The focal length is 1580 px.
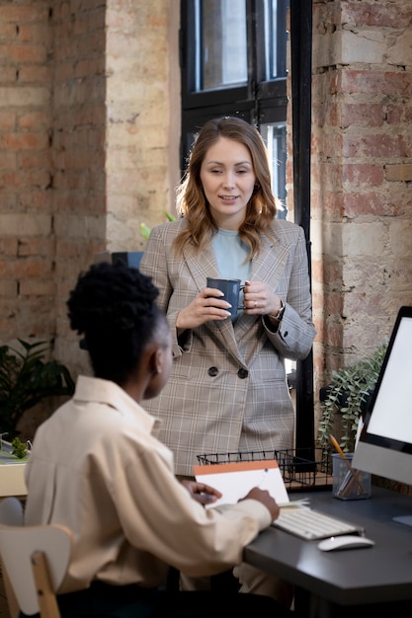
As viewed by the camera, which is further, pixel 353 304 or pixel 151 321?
pixel 353 304

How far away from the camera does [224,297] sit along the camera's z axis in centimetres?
393

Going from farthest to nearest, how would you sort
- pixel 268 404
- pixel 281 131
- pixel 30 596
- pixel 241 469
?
pixel 281 131
pixel 268 404
pixel 241 469
pixel 30 596

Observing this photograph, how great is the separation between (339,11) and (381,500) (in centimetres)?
154

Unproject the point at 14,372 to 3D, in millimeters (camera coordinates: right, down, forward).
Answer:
(-888, 295, 7328)

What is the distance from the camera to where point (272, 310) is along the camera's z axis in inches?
158

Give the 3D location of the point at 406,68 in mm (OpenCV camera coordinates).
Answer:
(584, -700, 4600)

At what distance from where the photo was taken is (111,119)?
6532 millimetres

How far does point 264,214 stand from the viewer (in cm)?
424

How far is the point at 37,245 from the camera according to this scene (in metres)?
7.41

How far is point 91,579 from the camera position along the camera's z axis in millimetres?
2860

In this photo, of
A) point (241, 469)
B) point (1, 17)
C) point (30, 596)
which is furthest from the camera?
point (1, 17)

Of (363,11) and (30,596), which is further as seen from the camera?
(363,11)

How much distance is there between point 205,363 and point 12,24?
3533 millimetres

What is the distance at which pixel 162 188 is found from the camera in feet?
22.2

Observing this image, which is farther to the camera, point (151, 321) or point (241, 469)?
point (241, 469)

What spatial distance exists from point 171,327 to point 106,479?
4.16ft

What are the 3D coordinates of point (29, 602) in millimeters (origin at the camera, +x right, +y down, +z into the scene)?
(-321, 533, 2868)

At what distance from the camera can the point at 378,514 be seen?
3453 mm

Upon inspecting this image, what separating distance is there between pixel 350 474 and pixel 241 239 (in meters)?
0.82

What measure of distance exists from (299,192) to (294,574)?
6.04 feet

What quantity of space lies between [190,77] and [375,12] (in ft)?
7.17

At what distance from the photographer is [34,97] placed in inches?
286
